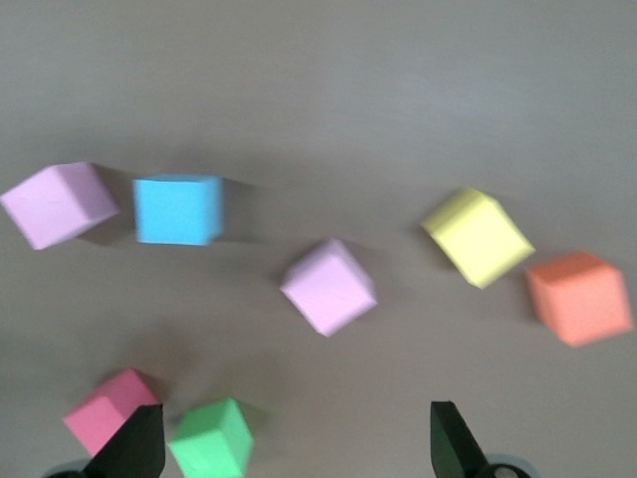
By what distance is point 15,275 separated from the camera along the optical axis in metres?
0.504

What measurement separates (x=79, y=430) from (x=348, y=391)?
0.291 meters

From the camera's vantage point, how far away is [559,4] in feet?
1.335

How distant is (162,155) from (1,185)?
0.178 m

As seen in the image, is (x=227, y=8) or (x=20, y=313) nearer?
(x=227, y=8)

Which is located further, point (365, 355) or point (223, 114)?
point (365, 355)

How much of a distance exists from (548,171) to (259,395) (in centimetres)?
39.5

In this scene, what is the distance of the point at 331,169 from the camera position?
1.499ft

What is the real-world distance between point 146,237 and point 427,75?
304 mm

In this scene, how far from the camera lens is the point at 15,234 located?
493mm

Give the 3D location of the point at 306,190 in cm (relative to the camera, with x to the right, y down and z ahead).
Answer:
(-1.2, -4.9, 46.4)

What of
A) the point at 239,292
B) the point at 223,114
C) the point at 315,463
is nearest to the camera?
the point at 223,114

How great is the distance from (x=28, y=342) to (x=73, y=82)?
29.8 centimetres

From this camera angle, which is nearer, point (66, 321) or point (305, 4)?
point (305, 4)

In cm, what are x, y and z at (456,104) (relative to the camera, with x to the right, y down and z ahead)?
(13.2, -12.9, 43.4)

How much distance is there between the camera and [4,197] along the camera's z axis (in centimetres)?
42.2

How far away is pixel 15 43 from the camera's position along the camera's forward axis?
44.7 cm

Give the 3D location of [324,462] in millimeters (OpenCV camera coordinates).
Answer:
(8, 270, 541)

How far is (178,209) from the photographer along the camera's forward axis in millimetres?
412

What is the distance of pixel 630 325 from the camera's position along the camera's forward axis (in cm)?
47.6

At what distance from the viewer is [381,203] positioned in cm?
46.2

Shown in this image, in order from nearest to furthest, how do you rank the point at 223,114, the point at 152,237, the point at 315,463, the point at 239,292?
the point at 152,237
the point at 223,114
the point at 239,292
the point at 315,463

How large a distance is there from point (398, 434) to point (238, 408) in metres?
0.191
